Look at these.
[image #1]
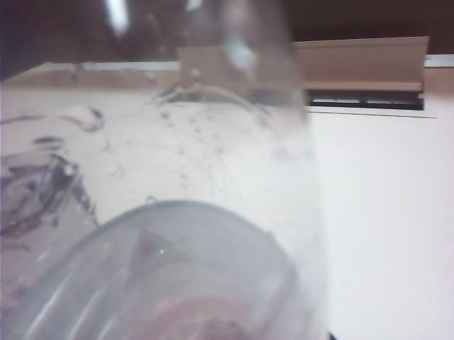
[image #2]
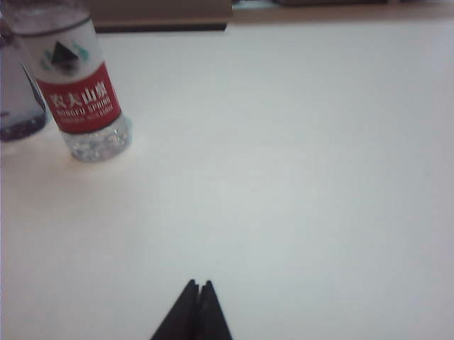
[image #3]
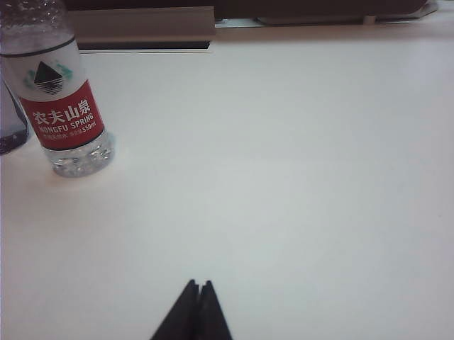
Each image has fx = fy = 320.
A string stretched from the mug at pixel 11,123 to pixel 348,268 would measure 38.2 cm.
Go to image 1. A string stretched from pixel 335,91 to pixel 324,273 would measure 29.8 cm.
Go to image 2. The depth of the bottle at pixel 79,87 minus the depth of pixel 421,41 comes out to -21.2 cm.
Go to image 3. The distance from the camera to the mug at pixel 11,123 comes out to 36.9 cm.
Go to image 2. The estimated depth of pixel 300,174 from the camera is 29.2 cm.
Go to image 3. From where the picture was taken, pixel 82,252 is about 25.5 cm away.
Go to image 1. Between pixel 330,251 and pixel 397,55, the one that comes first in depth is pixel 330,251.
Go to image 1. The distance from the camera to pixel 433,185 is 25.7 cm.
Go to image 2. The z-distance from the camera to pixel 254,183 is 28.8 cm.
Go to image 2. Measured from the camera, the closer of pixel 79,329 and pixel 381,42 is pixel 79,329.
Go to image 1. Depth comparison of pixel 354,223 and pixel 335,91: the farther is pixel 335,91.
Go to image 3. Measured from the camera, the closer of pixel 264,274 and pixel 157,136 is pixel 264,274.
